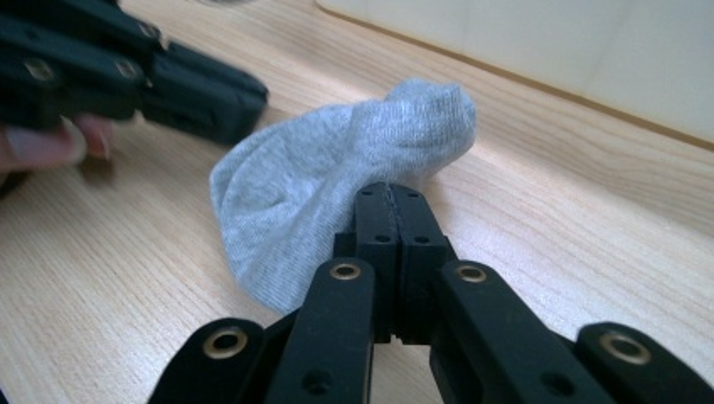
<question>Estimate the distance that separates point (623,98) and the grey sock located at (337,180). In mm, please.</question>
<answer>127</answer>
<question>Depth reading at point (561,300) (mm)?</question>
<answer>117</answer>
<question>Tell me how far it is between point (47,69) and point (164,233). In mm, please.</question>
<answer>67</answer>
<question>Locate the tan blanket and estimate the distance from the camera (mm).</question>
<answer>no tan blanket in this image</answer>
